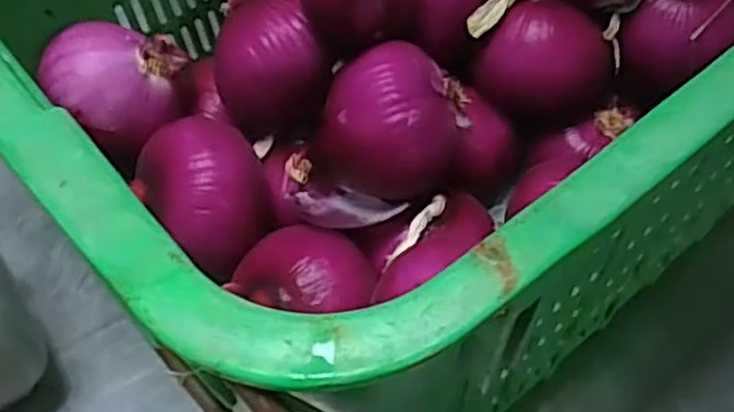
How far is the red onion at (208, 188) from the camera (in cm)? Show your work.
Opposite edges: (159, 128), (256, 242)
Physical span ≈ 9.6 cm
Span in the image = √((256 - 159)² + (242 - 128)²) = 150 px
Focal length ≈ 750 px
Depth = focal length · physical span / span in the image = 750 · 9.6 / 150 = 48.0 cm
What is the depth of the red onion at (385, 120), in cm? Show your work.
Opposite edges: (392, 40), (392, 200)
Physical span ≈ 10.0 cm
Span in the image = 200 - 40 = 160 px
Depth = focal length · physical span / span in the image = 750 · 10.0 / 160 = 46.9 cm
